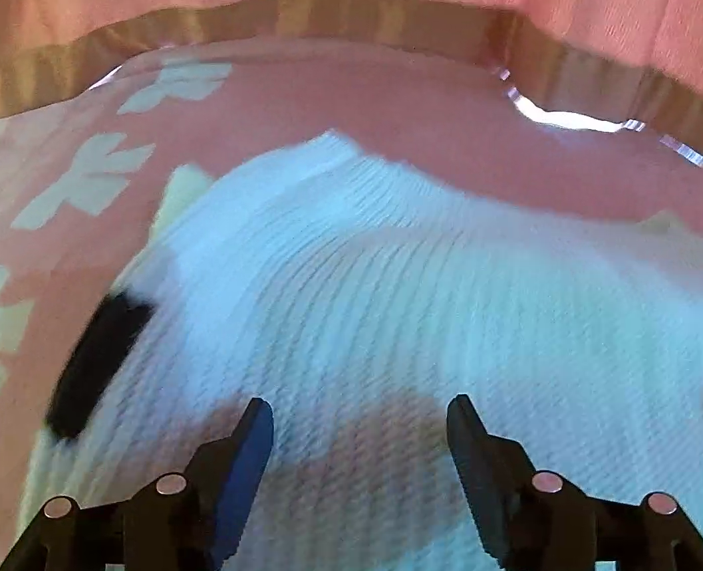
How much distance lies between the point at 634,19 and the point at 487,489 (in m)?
0.376

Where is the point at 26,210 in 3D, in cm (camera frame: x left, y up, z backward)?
(23.9, 5.8, -22.8)

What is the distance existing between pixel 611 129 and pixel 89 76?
53.2cm

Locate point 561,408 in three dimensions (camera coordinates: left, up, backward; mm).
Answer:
(-74, -43, -126)

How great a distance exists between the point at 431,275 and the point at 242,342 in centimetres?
7.7

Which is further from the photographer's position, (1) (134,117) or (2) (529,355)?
(1) (134,117)

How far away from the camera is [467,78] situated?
339mm

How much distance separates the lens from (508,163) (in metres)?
0.263

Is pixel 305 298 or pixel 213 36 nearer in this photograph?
pixel 305 298

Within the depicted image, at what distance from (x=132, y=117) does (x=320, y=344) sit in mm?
285

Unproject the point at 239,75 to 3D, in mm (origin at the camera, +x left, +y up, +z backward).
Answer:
(102, 191, -329)

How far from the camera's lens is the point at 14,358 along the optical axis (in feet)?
0.532

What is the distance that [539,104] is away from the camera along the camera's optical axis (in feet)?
1.047

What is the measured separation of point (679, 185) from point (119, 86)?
542mm

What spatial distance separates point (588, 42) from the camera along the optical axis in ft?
0.853

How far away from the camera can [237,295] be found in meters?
0.149

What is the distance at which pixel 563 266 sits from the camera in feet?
0.556

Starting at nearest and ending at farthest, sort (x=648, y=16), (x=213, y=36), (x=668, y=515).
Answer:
1. (x=668, y=515)
2. (x=648, y=16)
3. (x=213, y=36)

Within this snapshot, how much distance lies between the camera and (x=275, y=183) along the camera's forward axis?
0.633 ft

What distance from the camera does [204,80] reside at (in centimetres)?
32.5

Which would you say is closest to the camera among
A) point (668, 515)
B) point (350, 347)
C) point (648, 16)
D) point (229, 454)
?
point (668, 515)

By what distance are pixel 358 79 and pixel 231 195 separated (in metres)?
0.211

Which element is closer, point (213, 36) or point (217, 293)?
point (217, 293)
